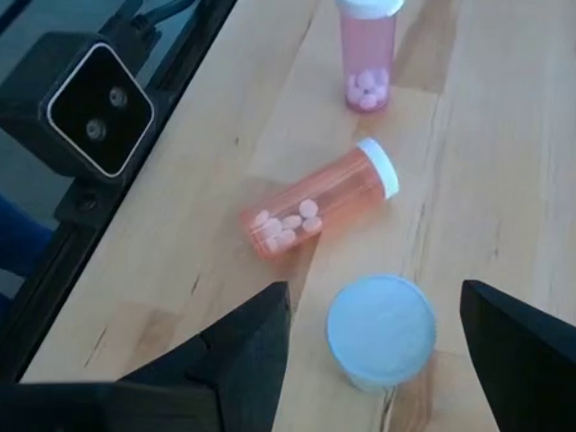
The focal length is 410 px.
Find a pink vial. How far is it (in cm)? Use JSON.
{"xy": [367, 52], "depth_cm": 17.0}
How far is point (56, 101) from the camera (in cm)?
14.6
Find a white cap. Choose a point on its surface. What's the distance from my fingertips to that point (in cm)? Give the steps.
Where the fingertips would meet: pixel (382, 296), depth ≈ 10.9 cm
White cap: pixel (382, 330), depth ≈ 9.6 cm
Ahead = object depth - fingertip depth = 9.6 - 10.9 = -1.3 cm
Right of the fingertips ≈ -0.1 cm
Down from the fingertips ≈ 0.6 cm
Distance = sqrt(ahead^2 + right^2 + down^2) = sqrt((-1.3)^2 + (-0.1)^2 + 0.6^2) = 1.4 cm
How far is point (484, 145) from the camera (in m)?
0.190
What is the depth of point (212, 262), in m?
0.169
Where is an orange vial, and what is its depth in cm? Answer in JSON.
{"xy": [316, 208], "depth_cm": 17.0}
